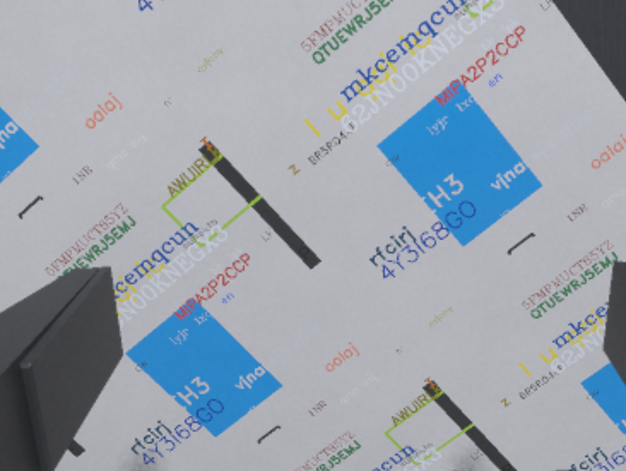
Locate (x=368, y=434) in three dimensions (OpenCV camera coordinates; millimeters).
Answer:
(17, 58, 204)

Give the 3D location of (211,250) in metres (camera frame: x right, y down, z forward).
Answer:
(-0.027, 0.004, 0.186)

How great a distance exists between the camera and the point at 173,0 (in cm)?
16.4

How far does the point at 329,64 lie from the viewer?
0.167 metres

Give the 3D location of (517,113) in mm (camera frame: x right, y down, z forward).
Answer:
(52, -31, 169)

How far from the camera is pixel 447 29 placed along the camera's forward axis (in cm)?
16.3

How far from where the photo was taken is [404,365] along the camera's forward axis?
0.642 feet

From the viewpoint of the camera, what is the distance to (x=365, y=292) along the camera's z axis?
0.188m

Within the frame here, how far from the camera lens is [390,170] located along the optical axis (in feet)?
0.577

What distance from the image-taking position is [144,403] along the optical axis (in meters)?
0.204

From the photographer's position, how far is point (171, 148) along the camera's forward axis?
17.7 cm

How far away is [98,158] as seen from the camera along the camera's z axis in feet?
0.588
